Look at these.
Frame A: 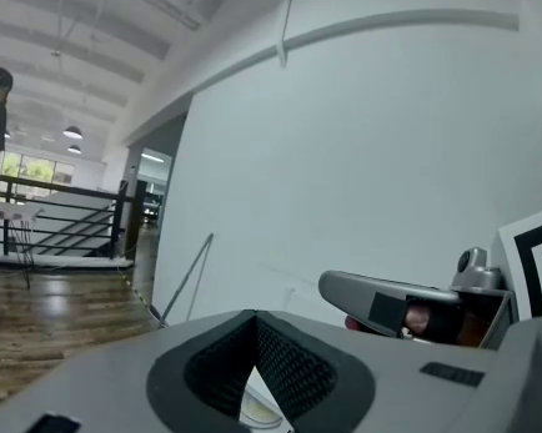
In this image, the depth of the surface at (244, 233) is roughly 35.8 in.
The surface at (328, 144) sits 28.5 in from the camera.
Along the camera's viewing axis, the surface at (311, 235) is 28.4 in out.
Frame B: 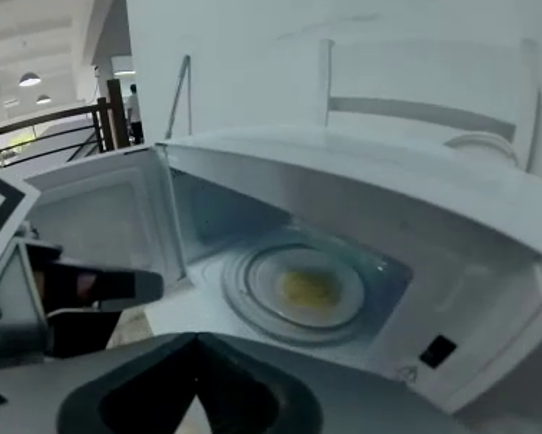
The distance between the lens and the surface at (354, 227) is 4.5 in.
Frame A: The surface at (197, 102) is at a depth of 54.7 in.
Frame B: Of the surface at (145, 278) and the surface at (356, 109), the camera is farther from the surface at (356, 109).
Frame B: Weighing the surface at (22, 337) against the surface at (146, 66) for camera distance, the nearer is the surface at (22, 337).
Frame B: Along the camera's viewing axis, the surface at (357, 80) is 14.2 in out.
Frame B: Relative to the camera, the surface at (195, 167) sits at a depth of 8.1 in.
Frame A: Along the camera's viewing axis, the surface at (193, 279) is 43.1 in out.
